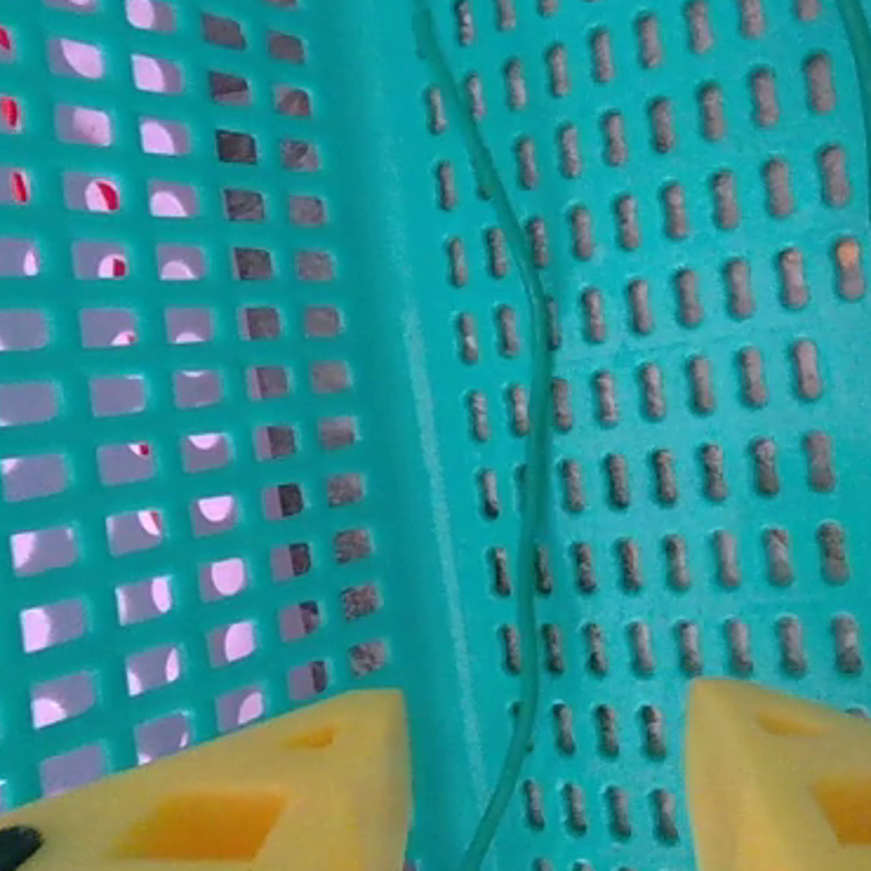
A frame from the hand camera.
distance, fingertips to the teal basket at [154, 384] (centimetres) = 8.8
